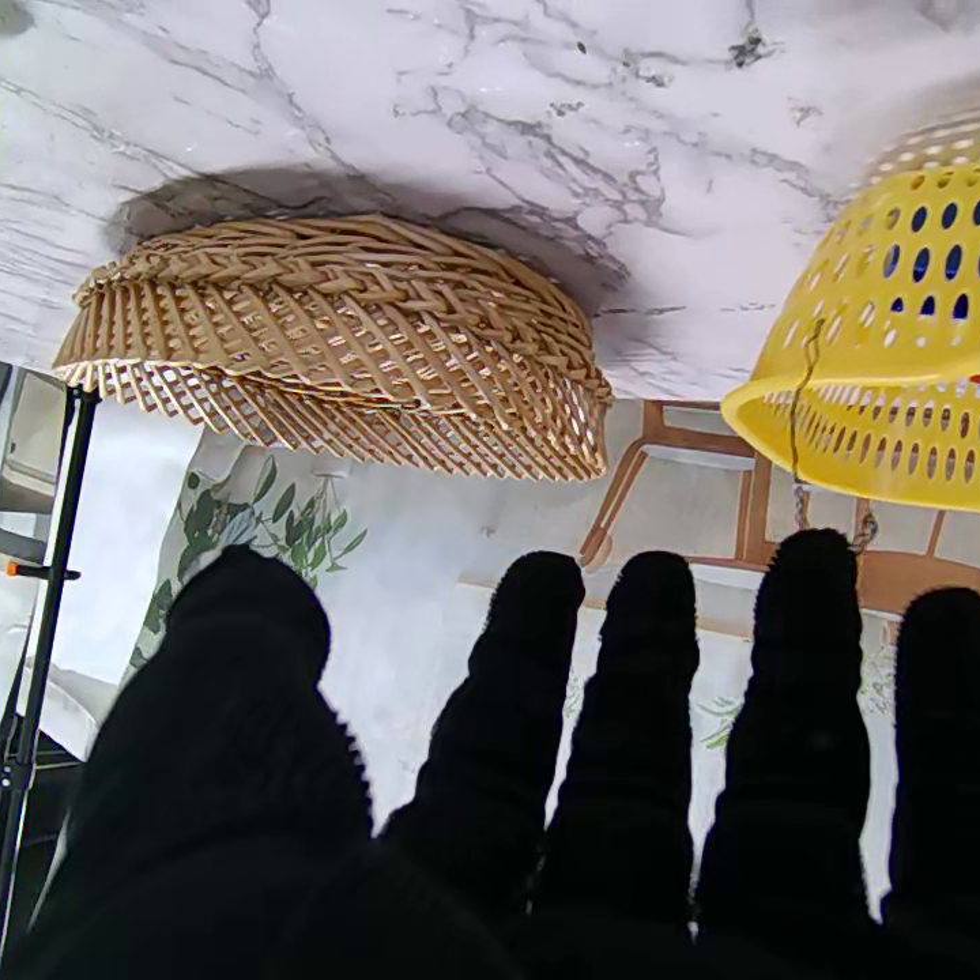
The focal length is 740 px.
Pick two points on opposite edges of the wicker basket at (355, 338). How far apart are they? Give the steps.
Physical size ≈ 24.5 cm
Opposite edges: (78, 290), (602, 375)
Size in pixels = √((602 - 78)² + (375 - 290)²) = 531 px
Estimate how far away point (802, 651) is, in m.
0.12
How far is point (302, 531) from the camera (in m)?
0.97
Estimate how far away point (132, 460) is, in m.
1.25
